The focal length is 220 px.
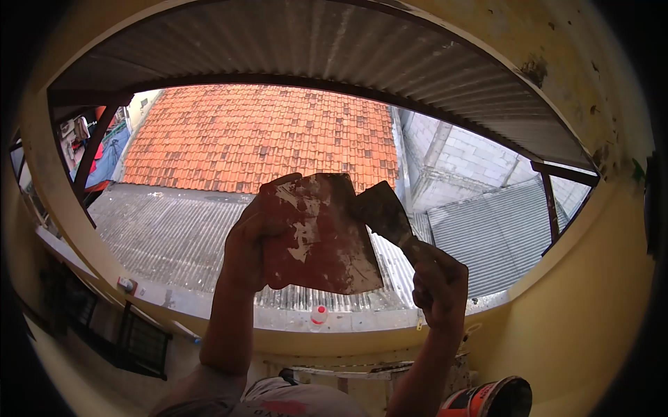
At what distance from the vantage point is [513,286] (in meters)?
1.28

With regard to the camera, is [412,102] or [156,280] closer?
[412,102]

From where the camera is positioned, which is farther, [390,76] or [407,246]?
[390,76]

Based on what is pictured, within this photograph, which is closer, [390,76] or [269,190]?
[269,190]

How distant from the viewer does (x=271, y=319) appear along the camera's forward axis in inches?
42.89

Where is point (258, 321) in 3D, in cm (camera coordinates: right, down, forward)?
(-43.7, 67.6, 108.6)

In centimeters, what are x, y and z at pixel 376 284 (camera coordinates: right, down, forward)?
(5.1, 9.1, 23.6)

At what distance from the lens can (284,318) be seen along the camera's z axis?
111.3cm

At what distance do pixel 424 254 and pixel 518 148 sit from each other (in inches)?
74.28

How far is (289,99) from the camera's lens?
488.1 centimetres

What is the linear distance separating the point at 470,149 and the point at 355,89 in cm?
398.2

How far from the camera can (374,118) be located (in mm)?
5017

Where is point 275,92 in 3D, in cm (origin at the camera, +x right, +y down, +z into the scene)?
(-149.7, -297.2, 490.4)

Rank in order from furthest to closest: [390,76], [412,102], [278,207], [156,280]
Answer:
[156,280] > [412,102] > [390,76] > [278,207]

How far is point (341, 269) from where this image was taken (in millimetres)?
238

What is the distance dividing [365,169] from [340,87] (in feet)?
11.67

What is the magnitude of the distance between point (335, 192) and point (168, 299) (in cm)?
138.7

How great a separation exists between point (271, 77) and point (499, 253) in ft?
15.73

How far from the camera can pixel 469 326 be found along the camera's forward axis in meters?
1.51

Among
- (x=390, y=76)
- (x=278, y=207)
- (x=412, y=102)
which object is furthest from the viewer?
(x=412, y=102)

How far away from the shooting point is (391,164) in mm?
4754

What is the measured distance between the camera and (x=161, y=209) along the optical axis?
295.9 centimetres

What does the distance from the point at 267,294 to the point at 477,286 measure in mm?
3881
